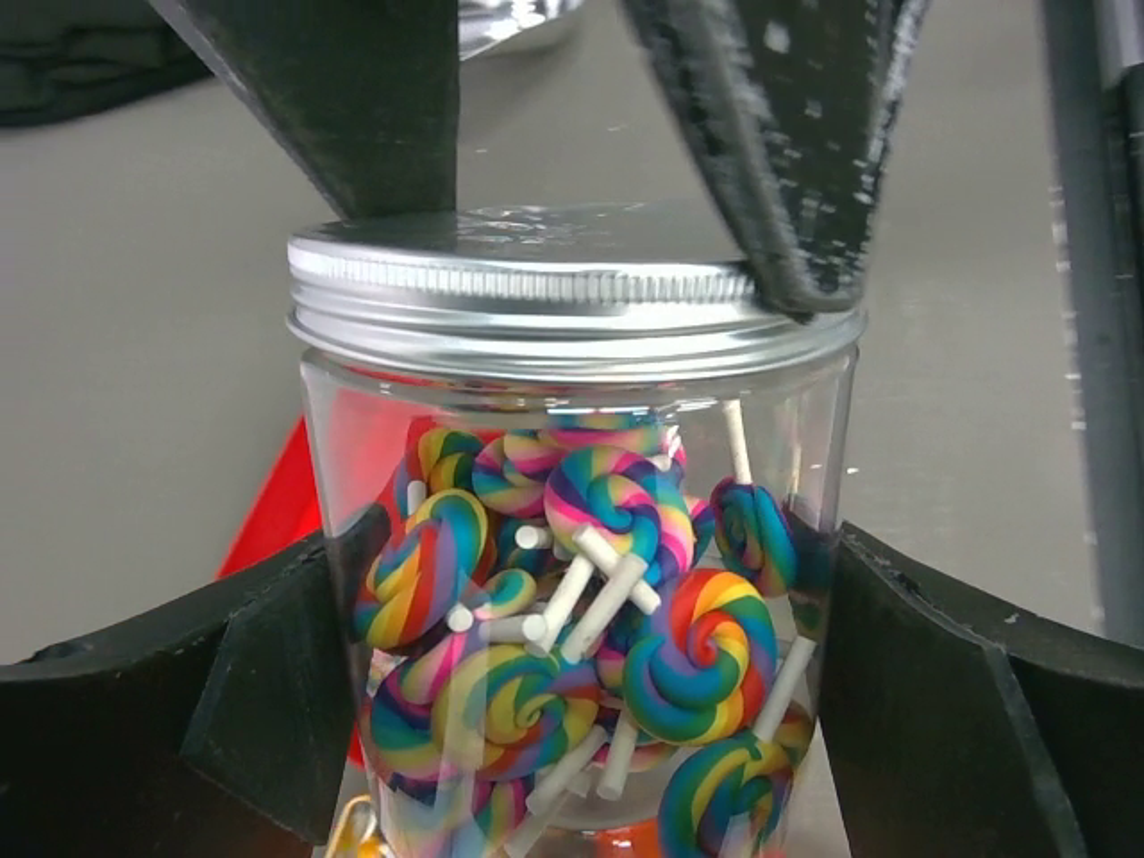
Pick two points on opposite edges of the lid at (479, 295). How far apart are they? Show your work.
Physical size ≈ 5.3 cm
Edges: (295, 300), (752, 290)
Size in pixels = √((752 - 295)² + (300 - 290)²) = 457 px
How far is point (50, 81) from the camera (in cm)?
47.5
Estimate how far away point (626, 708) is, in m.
0.088
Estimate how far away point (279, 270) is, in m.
0.455
